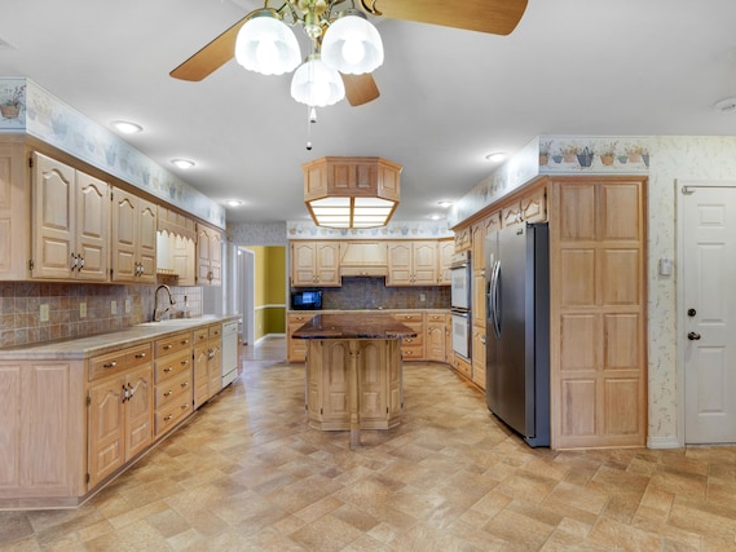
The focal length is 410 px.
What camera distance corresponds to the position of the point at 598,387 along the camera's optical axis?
3165 millimetres

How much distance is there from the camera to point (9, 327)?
8.05 ft

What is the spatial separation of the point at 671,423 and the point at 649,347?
609 mm

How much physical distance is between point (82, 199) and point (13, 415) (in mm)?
1353

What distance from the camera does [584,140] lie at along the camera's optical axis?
3.16 meters

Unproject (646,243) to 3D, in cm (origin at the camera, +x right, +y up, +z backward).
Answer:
(213, 25, -315)

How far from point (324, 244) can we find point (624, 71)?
511 cm

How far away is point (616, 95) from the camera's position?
2500 mm

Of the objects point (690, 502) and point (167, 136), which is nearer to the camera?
point (690, 502)

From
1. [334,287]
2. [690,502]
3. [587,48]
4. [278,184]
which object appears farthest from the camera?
[334,287]

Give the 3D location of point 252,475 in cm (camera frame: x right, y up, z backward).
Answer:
(-76, -131, -269)

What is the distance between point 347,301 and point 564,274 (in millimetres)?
4436

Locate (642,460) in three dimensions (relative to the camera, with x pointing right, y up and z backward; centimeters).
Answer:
(195, -132, -292)

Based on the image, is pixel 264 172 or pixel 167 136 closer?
pixel 167 136

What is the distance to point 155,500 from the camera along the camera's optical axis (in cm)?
238

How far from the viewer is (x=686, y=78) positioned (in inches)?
90.6

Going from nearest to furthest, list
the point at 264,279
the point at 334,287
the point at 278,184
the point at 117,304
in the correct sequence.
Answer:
1. the point at 117,304
2. the point at 278,184
3. the point at 334,287
4. the point at 264,279

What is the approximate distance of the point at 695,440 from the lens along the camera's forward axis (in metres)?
3.16

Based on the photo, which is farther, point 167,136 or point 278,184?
point 278,184

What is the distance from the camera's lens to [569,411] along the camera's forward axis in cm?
316

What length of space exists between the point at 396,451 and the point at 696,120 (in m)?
3.17

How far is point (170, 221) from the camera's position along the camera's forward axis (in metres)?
4.13

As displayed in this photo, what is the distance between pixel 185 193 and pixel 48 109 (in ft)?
6.75
